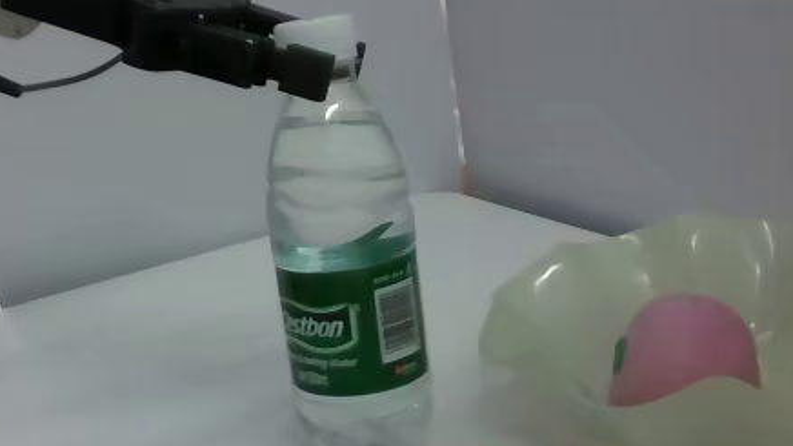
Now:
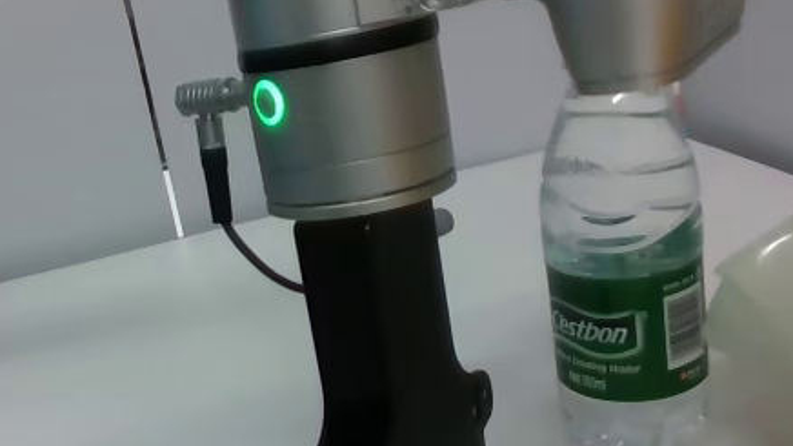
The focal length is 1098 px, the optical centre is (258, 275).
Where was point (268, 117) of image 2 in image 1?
moved
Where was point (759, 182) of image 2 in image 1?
[535, 232]
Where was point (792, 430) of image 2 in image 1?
[570, 436]
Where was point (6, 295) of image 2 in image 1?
out of view
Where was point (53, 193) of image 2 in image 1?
out of view
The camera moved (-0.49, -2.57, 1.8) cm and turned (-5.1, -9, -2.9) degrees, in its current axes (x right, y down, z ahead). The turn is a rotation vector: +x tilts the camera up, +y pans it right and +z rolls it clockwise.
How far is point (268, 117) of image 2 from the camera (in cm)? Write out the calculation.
Match in image 1: it moved, so can't triangulate
Depth by eye ≈ 30.2 cm
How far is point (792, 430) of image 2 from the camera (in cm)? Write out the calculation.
Match in image 1: (570, 436)
Lens distortion: small
Without the rotation = (570, 436) rotated by (5.1, 9, 2.9) degrees = (756, 364)
Disparity in y = 364 − 430 = -66 px
Pixels from centre = 364 − 275 = 89 px
Depth = (focal length × move down − pixels from centre × move ahead) ÷ disparity = (1098 × (-2.57) − 89 × 1.8) ÷ (-66) = (-2821.86 − 160.2) ÷ (-66) = -2982.06 ÷ (-66) = 45.2 cm
